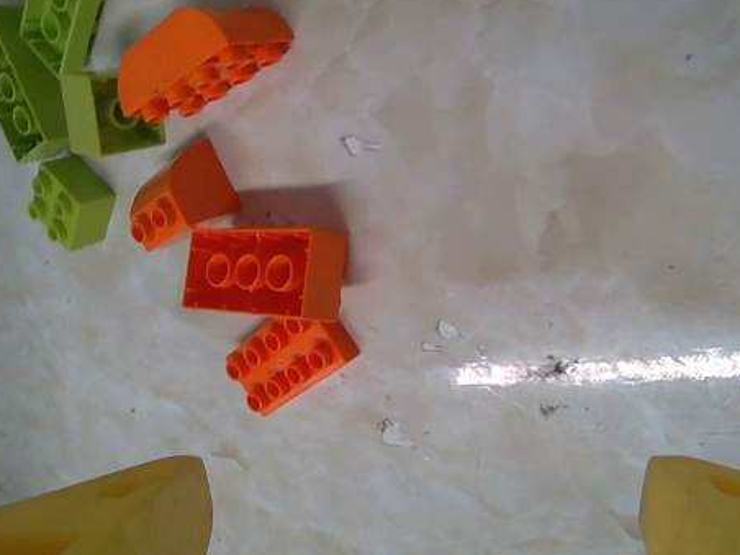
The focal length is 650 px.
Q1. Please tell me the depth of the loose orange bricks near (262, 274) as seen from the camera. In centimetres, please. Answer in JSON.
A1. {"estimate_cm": 23.9}

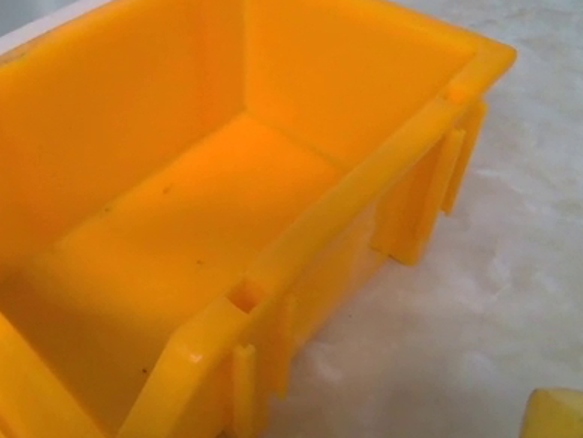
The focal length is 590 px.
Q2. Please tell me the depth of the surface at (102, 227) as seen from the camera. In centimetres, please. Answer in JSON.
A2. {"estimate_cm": 22.8}

